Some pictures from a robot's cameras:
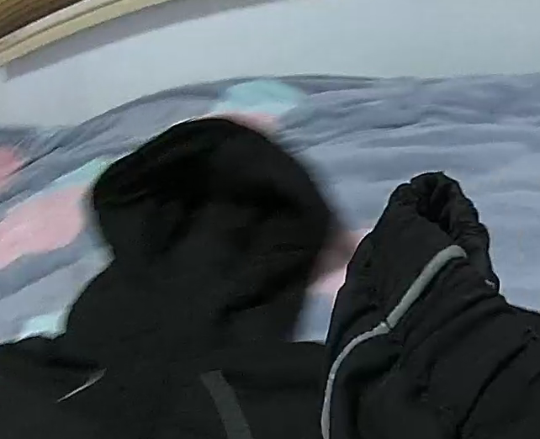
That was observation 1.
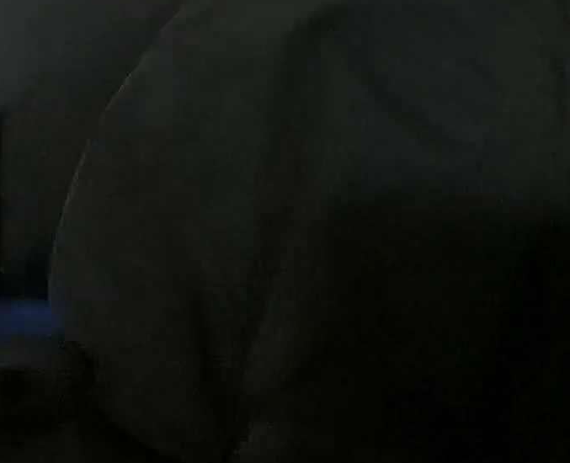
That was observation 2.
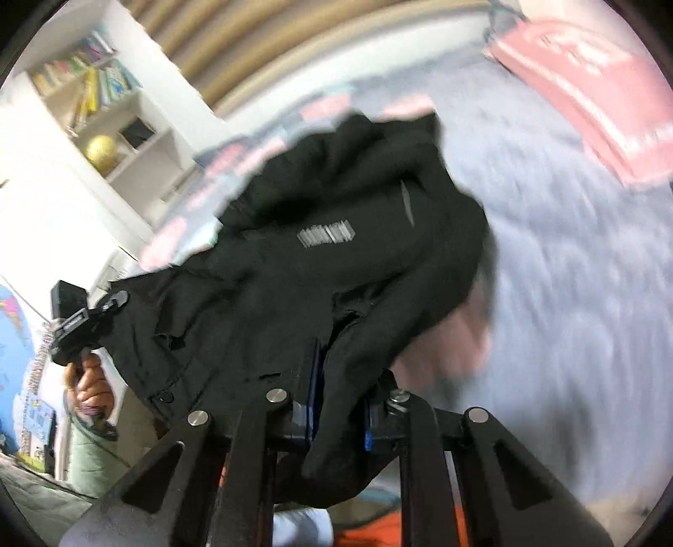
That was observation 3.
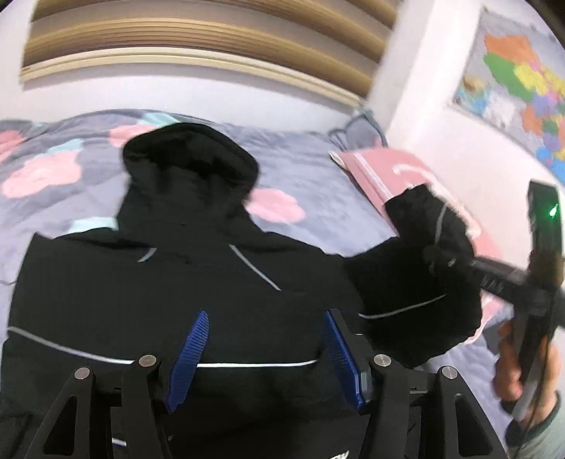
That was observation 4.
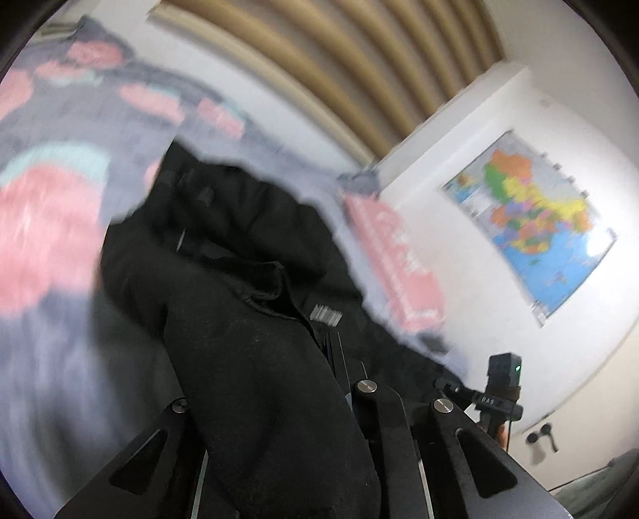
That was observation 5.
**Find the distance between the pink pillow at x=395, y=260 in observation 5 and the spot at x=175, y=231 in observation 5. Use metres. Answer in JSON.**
{"value_m": 0.800}

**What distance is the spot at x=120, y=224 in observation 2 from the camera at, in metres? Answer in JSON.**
{"value_m": 0.148}

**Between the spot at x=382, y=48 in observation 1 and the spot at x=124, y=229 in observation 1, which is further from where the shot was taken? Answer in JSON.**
{"value": "spot at x=382, y=48 in observation 1"}

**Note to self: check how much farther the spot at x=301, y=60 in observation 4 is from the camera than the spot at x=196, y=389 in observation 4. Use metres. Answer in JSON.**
{"value_m": 0.539}

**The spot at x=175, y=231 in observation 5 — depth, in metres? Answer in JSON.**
{"value_m": 0.278}

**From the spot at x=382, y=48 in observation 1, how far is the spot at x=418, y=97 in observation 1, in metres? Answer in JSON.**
{"value_m": 0.142}

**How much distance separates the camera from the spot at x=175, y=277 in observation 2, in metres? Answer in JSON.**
{"value_m": 0.138}

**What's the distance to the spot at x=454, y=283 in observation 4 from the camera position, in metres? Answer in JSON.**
{"value_m": 0.196}

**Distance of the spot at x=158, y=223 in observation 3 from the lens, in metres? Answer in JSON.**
{"value_m": 1.096}

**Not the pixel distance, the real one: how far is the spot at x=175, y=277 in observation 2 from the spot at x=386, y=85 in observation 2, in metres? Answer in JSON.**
{"value_m": 0.075}

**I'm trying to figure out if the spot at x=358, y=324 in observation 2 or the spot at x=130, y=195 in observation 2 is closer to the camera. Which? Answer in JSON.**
{"value": "spot at x=358, y=324 in observation 2"}

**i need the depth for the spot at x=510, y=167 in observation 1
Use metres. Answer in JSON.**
{"value_m": 0.549}

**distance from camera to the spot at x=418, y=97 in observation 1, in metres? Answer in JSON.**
{"value_m": 0.738}

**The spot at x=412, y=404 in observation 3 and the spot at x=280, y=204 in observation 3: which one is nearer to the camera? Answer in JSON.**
{"value": "spot at x=412, y=404 in observation 3"}

